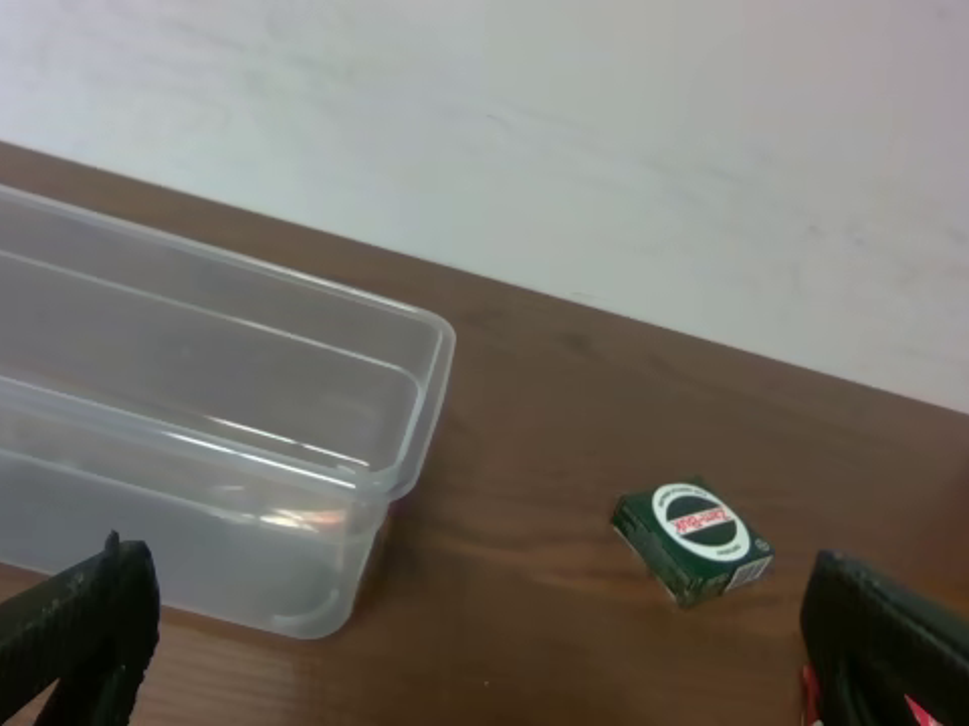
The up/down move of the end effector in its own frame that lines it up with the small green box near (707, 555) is 16.0 cm down.
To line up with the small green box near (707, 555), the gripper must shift right.
